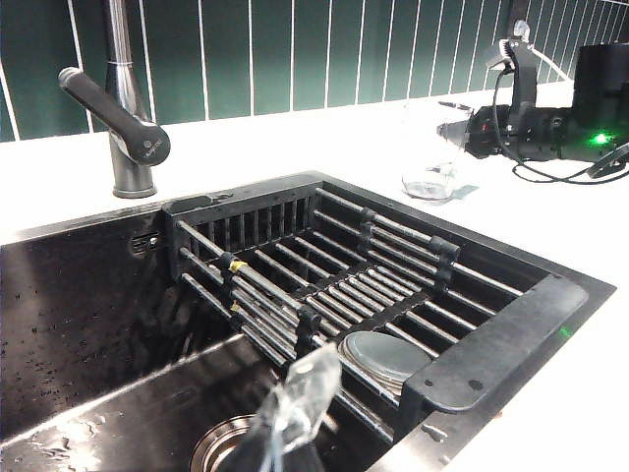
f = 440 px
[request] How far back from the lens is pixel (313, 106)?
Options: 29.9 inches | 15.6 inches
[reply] 29.9 inches
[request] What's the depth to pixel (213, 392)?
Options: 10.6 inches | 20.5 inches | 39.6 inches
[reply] 20.5 inches
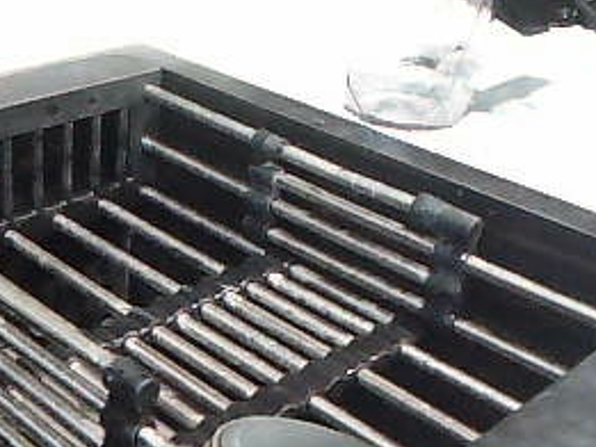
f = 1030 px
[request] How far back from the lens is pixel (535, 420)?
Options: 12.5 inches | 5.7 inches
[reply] 12.5 inches
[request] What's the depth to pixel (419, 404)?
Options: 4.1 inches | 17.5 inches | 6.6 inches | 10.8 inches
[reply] 17.5 inches
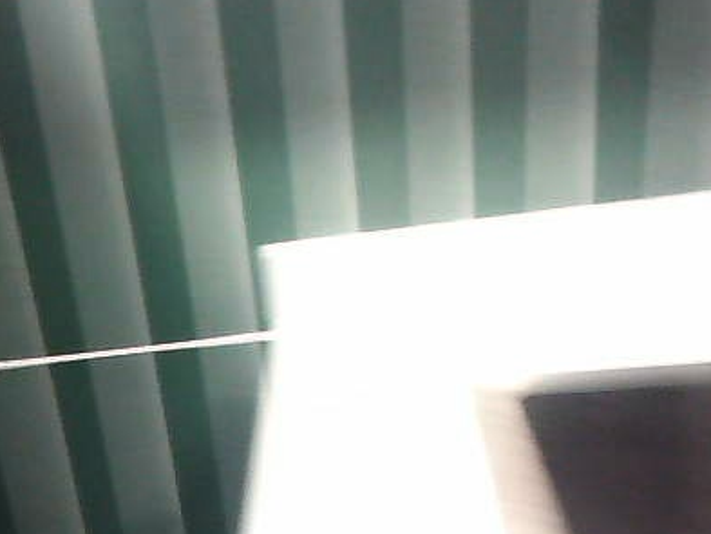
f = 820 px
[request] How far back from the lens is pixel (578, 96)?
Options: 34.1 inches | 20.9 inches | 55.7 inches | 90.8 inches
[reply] 20.9 inches
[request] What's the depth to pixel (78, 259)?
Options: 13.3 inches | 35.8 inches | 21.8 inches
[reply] 21.8 inches
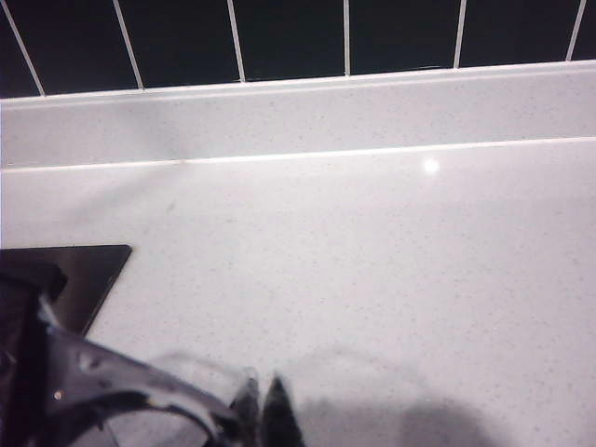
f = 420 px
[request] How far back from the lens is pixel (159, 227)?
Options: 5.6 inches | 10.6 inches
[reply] 10.6 inches
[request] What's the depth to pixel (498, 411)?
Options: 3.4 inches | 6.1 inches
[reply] 6.1 inches
